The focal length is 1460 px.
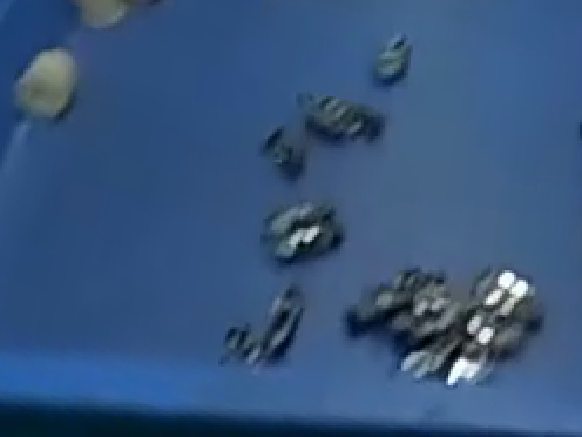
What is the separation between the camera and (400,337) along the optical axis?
45.5cm

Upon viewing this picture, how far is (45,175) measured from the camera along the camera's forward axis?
0.56m

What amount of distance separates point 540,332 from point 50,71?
0.770 feet

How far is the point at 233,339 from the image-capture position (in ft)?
1.51

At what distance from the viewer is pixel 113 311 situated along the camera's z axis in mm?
520

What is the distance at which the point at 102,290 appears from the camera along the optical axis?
52.6 cm

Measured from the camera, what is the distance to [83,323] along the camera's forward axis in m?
0.51

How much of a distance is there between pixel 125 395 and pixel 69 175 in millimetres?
176

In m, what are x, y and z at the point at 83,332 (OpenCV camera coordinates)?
(-0.072, 0.039, 0.509)

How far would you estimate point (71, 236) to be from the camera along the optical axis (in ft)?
1.77

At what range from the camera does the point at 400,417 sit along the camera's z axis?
394 millimetres

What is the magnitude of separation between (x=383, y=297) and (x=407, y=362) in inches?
0.92

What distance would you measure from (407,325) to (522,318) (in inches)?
1.45

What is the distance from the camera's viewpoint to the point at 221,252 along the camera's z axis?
0.52m

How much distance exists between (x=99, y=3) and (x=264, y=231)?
0.17 meters

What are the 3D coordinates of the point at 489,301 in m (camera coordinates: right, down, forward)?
(0.062, 0.026, 0.460)

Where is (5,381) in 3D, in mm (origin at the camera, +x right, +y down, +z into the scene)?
(-80, 46, 411)

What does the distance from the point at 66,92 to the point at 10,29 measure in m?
0.03
